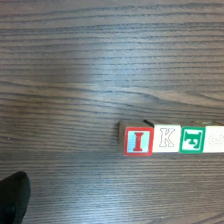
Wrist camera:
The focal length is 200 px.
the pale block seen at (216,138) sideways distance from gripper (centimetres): right by 9.4
